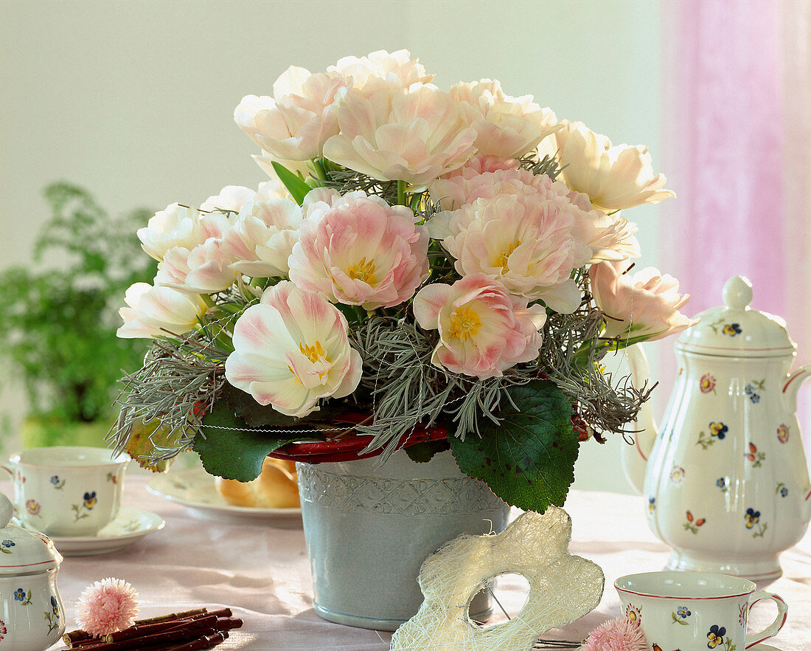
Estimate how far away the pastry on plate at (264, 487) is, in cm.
197.3
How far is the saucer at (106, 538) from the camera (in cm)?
185.4
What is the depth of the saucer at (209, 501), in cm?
201.5
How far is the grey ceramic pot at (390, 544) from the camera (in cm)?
164.3
